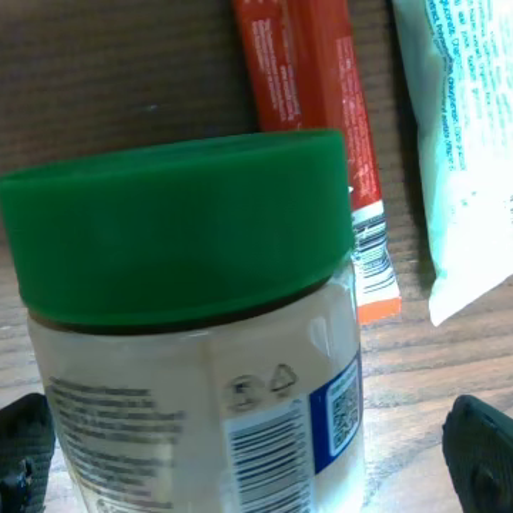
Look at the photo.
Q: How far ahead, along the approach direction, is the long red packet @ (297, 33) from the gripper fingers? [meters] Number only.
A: 0.044
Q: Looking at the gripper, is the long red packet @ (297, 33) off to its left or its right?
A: right
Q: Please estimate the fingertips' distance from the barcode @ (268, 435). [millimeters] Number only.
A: 25
